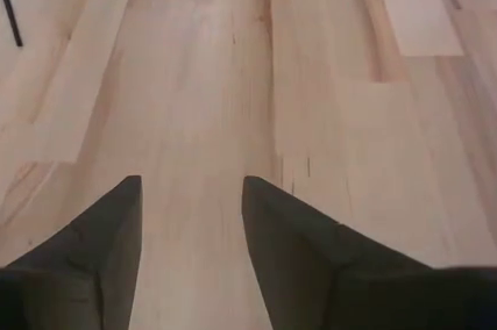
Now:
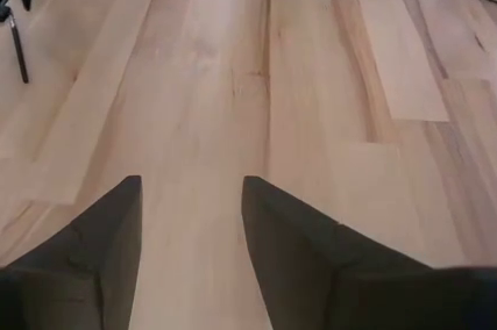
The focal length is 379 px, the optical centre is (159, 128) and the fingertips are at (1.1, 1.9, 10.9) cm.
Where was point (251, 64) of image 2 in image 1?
[252, 10]
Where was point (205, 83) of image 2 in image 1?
[204, 32]
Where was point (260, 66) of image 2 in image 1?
[261, 11]
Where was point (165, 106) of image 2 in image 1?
[164, 59]
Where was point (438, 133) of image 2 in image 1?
[451, 68]
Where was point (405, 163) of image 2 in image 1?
[416, 100]
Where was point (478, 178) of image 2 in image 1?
[494, 111]
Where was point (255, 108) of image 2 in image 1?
[257, 56]
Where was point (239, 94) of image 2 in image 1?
[239, 42]
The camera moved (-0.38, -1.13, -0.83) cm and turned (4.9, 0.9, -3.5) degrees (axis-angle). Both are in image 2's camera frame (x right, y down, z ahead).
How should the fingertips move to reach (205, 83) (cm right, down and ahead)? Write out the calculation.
In image 1: (204, 32)
Lens distortion: small
With the camera's turn undone = (204, 32) rotated by (-4.9, -0.9, 3.5) degrees = (202, 69)
Parallax in y = 69 - 83 = -14 px
Pixels from centre = 69 - 128 = -59 px
Depth = (focal length · move down - pixels from centre · move ahead) / parallax = (379 · (-1.13) - (-59) · (-0.83)) / (-14) = (-428.27 - 48.97) / (-14) = -477.24 / (-14) = 34.1 cm
Right of the camera = (x - centre x) · depth / focal length = (205 - 159) · 34.1 / 379 = 4.1 cm
Down from the camera = (y - centre y) · depth / focal length = (83 - 128) · 34.1 / 379 = -4.0 cm
From the fingertips = (right, down, depth) - fingertips = (4.1, -4.0, 34.1) - (1.1, 1.9, 10.9) = (3.0, -5.9, 23.2) cm
Between the fingers? no
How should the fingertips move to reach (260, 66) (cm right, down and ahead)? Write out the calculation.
In image 1: (261, 11)
Lens distortion: small
With the camera's turn undone = (261, 11) rotated by (-4.9, -0.9, 3.5) degrees = (258, 52)
Parallax in y = 52 - 66 = -14 px
Pixels from centre = 52 - 128 = -76 px
Depth = (focal length · move down - pixels from centre · move ahead) / parallax = (379 · (-1.13) - (-76) · (-0.83)) / (-14) = (-428.27 - 63.08) / (-14) = -491.35 / (-14) = 35.1 cm
Right of the camera = (x - centre x) · depth / focal length = (260 - 159) · 35.1 / 379 = 9.4 cm
Down from the camera = (y - centre y) · depth / focal length = (66 - 128) · 35.1 / 379 = -5.7 cm
From the fingertips = (right, down, depth) - fingertips = (9.4, -5.7, 35.1) - (1.1, 1.9, 10.9) = (8.3, -7.6, 24.2) cm
Between the fingers? no
